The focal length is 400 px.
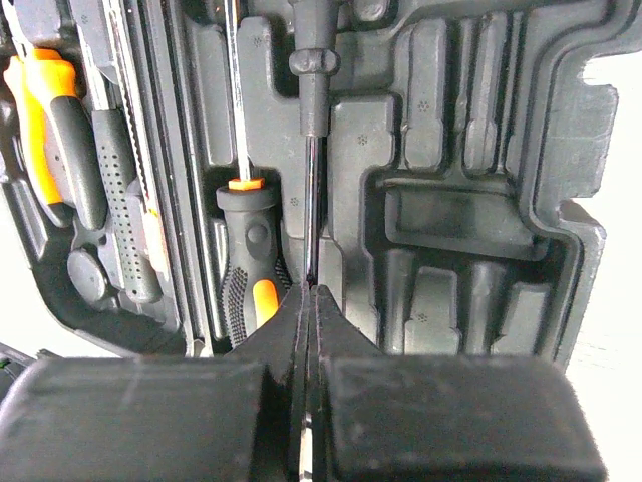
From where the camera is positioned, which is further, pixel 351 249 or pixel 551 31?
pixel 351 249

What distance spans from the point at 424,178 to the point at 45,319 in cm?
35.2

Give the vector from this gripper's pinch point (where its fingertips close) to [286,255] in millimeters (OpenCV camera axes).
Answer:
(-10, -14, 15)

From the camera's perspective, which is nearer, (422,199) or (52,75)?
(422,199)

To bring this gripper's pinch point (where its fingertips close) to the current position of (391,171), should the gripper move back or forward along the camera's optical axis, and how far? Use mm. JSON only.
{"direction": "back", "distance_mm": 18}

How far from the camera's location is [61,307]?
0.260 meters

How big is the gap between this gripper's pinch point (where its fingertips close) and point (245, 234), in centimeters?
3.5

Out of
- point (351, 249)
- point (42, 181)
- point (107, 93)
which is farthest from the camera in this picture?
point (42, 181)

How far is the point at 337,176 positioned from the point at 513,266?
64 mm

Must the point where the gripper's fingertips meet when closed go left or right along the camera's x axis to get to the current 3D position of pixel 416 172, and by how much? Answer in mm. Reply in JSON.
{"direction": "right", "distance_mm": 34}

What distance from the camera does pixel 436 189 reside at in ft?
0.417

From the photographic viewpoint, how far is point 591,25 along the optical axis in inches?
3.58

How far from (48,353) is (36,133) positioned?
0.238m

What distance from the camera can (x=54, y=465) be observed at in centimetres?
2.9

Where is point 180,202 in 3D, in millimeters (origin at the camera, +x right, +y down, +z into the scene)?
(-58, -19, 169)

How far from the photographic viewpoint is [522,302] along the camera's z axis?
0.121 m

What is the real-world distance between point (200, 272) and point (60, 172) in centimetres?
11.5

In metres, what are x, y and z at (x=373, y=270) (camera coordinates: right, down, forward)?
(0.021, 0.009, 0.142)

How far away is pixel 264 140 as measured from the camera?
14.5cm

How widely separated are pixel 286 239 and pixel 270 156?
34 mm

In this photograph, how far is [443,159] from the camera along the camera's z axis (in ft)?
0.389

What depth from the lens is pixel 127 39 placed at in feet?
0.499

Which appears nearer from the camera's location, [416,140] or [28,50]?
[416,140]

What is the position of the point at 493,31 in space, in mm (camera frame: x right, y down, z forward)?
(47, -56, 102)

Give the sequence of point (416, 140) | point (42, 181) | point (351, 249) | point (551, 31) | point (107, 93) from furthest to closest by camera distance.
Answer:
1. point (42, 181)
2. point (107, 93)
3. point (351, 249)
4. point (416, 140)
5. point (551, 31)

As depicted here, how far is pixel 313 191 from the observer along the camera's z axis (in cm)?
13.7

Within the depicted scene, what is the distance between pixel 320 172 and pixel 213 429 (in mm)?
114
